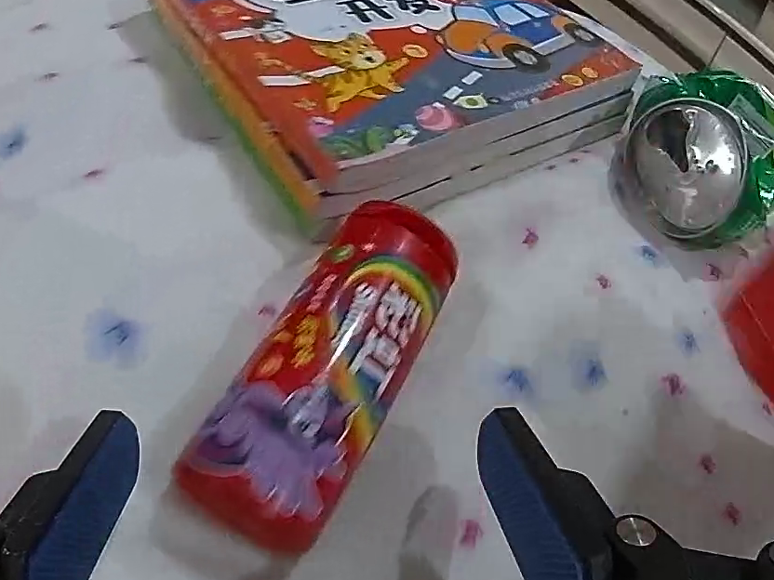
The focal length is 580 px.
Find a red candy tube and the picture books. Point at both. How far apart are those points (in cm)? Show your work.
Red candy tube: at (322, 392), depth ≈ 11.9 cm
Picture books: at (387, 48), depth ≈ 19.2 cm
Gap across the image ≈ 10.7 cm
Depth gap = 19.2 - 11.9 = 7.3 cm
Distance = √(gap across the image² + depth gap²) = √(10.7² + 7.3²) = 13.0 cm
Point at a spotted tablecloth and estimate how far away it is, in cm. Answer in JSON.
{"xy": [6, 309], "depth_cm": 15.5}
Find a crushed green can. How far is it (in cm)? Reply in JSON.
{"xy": [713, 160], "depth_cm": 16.4}
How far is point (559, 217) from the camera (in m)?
0.18
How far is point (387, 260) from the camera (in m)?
0.14
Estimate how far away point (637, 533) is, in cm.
6.9
